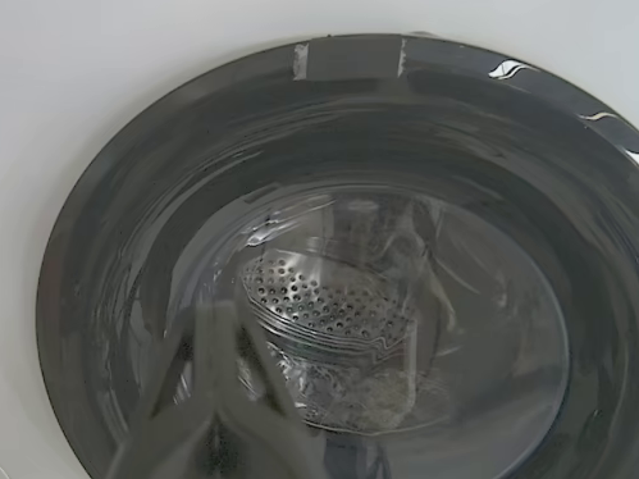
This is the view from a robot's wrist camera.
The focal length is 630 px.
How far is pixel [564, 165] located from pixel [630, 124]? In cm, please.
4.6cm
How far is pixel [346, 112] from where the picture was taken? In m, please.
0.415m
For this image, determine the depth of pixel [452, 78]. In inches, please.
15.8in
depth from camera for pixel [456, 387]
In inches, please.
20.8in
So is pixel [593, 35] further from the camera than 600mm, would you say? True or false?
False
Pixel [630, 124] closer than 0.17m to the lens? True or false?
False
